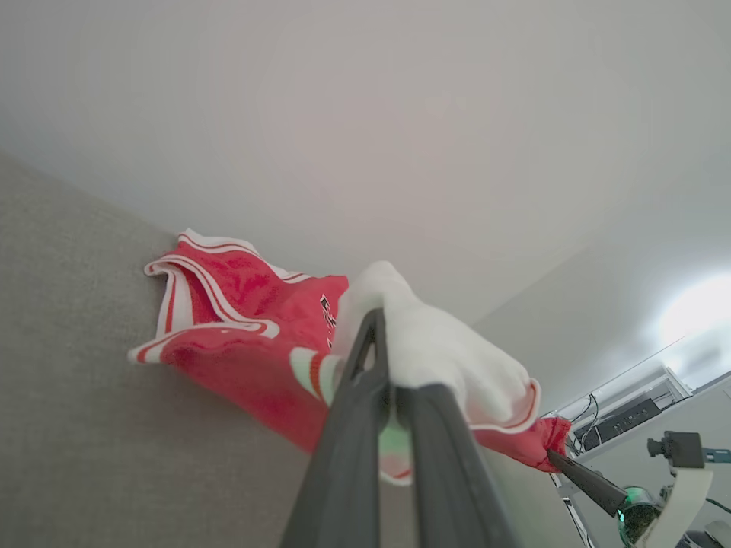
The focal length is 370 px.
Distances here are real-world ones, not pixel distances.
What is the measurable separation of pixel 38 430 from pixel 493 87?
47.5 cm

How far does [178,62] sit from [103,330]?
25.7cm

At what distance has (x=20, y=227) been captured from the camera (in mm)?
226

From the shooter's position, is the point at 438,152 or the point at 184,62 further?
the point at 438,152

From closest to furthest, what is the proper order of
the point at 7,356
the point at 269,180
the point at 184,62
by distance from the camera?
the point at 7,356
the point at 184,62
the point at 269,180

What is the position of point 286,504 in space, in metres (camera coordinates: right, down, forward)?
(-0.046, 0.135, 0.225)

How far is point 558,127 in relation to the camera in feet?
1.55

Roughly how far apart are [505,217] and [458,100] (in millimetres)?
210

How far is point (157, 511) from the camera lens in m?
0.18

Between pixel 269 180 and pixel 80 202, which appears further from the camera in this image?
pixel 269 180

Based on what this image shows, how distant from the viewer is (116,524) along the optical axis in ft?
0.55

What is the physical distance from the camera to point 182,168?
0.41 meters

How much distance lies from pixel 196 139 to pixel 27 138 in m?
0.15

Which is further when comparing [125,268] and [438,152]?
[438,152]

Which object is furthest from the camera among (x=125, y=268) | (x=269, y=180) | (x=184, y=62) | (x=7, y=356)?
(x=269, y=180)

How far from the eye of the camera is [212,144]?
40.1cm

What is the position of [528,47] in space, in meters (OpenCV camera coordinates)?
(0.181, -0.252, 0.395)

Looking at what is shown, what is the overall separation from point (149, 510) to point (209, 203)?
1.113ft

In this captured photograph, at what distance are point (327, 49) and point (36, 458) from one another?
0.37 meters

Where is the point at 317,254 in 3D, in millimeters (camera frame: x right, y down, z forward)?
(-67, -27, 534)

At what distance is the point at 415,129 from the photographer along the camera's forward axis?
433 mm

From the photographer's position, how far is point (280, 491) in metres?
0.23

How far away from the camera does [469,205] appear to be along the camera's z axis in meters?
0.53
